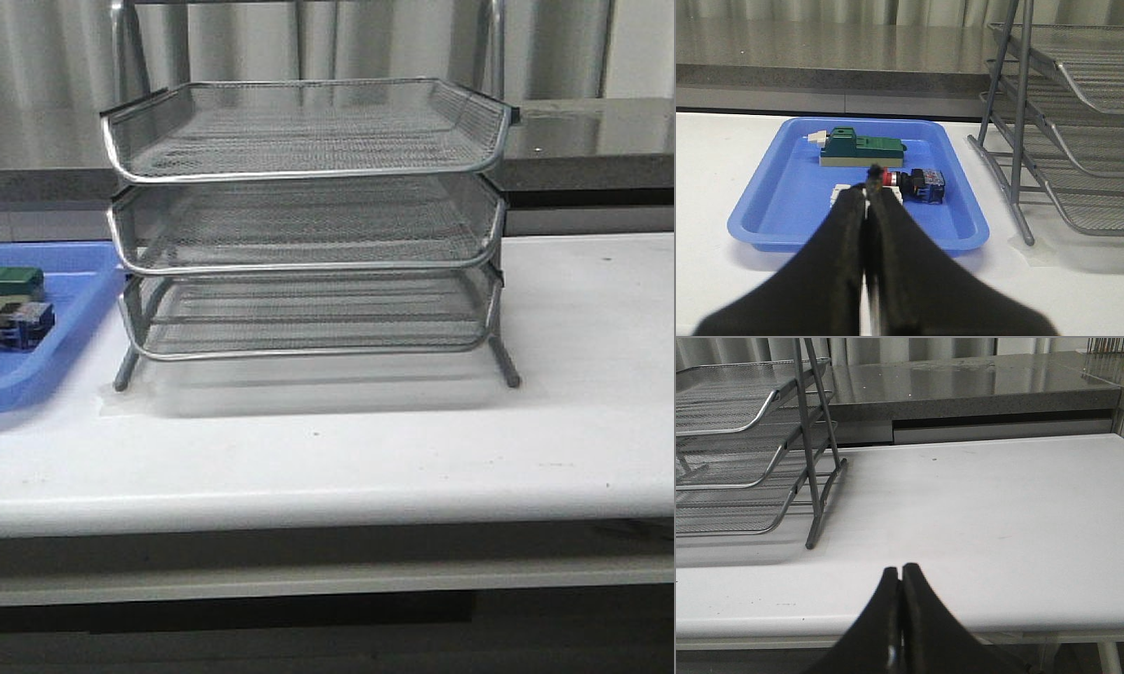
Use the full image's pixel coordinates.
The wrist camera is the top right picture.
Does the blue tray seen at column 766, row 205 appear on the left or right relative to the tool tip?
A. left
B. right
A
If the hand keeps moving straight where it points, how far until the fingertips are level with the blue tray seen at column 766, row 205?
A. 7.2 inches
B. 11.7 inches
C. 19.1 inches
B
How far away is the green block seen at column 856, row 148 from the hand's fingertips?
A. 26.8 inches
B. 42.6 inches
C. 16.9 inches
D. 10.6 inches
C
